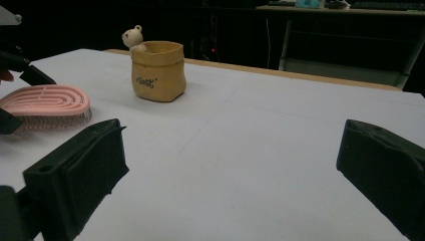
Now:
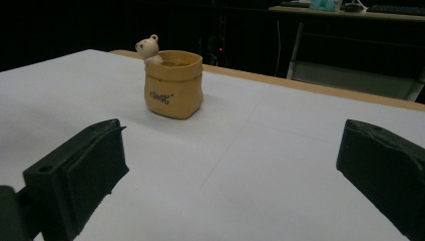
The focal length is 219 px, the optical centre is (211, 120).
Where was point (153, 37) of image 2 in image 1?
[137, 27]
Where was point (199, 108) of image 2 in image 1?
[183, 93]
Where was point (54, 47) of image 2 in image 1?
[48, 51]
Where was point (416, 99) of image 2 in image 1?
[403, 89]
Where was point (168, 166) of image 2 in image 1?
[152, 138]
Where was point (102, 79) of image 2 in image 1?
[94, 73]
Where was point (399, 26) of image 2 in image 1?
[379, 20]
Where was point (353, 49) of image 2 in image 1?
[340, 45]
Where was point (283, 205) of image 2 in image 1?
[250, 163]
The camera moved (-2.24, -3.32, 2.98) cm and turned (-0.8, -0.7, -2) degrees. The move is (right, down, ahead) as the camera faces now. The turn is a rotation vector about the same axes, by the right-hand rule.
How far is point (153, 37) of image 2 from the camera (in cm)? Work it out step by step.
In image 1: (137, 27)
Lens distortion: small
Corrected for the turn = (137, 27) rotated by (0.8, 0.7, 2) degrees = (143, 21)
Parallax in y = 21 - 37 = -16 px
Pixels from centre = 21 - 120 = -99 px
Depth = (focal length * move down - pixels from centre * move ahead) / parallax = (219 * (-3.32) - (-99) * 2.98) / (-16) = (-727.08 - (-295.02)) / (-16) = -432.06 / (-16) = 27.0 cm
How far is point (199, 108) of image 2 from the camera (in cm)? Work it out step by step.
In image 1: (183, 93)
Lens distortion: small
Corrected for the turn = (183, 93) rotated by (0.8, 0.7, 2) degrees = (187, 89)
Parallax in y = 89 - 108 = -19 px
Pixels from centre = 89 - 120 = -31 px
Depth = (focal length * move down - pixels from centre * move ahead) / parallax = (219 * (-3.32) - (-31) * 2.98) / (-19) = (-727.08 - (-92.38)) / (-19) = -634.7 / (-19) = 33.4 cm
